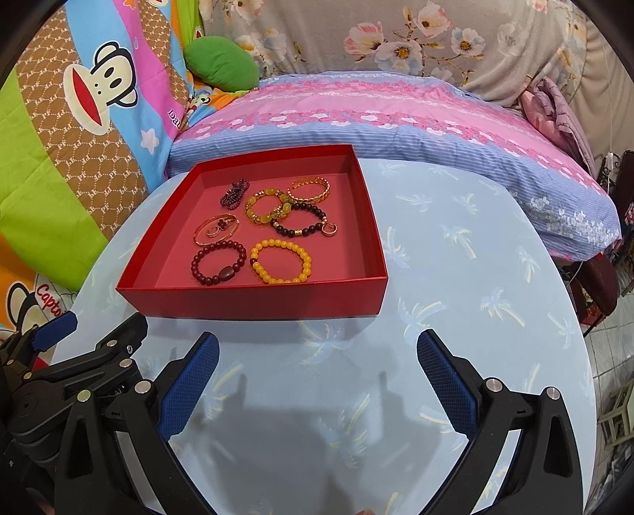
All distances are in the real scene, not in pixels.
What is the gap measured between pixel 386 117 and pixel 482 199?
0.945 feet

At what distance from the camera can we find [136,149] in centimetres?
33.5

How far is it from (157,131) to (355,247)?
495 mm

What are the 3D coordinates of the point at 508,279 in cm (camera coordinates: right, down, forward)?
(20.4, 1.3, 20.5)

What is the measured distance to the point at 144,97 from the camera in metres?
0.341

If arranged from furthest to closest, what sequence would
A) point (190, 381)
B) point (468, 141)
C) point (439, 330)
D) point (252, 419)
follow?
1. point (468, 141)
2. point (439, 330)
3. point (252, 419)
4. point (190, 381)

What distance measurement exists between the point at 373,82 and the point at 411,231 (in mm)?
862

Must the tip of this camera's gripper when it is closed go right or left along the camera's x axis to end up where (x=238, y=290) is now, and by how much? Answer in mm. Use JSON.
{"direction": "left", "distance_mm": 57}

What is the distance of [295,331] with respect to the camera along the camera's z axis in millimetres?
195

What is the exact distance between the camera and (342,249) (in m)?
0.247

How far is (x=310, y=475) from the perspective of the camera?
0.401 feet

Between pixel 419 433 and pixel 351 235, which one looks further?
pixel 351 235

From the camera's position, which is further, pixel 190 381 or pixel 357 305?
pixel 357 305

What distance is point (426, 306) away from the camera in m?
0.199

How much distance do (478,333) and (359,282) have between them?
4.85 inches

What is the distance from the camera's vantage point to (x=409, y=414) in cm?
14.4

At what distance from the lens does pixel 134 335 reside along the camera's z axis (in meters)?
0.111

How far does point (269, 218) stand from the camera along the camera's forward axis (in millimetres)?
276

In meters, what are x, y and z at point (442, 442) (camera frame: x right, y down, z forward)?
(0.089, 0.126, 0.125)

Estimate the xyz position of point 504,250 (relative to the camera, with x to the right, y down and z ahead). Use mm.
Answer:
(222, -19, 230)

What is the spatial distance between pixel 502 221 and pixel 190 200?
0.441m

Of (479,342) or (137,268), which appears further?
(137,268)

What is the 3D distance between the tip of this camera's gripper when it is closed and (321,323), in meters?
0.069

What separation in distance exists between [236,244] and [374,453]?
23.7 cm

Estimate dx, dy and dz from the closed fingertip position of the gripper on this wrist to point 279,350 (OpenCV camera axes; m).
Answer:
(-0.032, 0.030, 0.056)

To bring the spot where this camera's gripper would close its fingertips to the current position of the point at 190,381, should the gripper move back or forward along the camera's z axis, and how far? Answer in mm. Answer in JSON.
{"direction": "back", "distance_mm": 54}

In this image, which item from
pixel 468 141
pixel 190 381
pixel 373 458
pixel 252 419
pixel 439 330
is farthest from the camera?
pixel 468 141
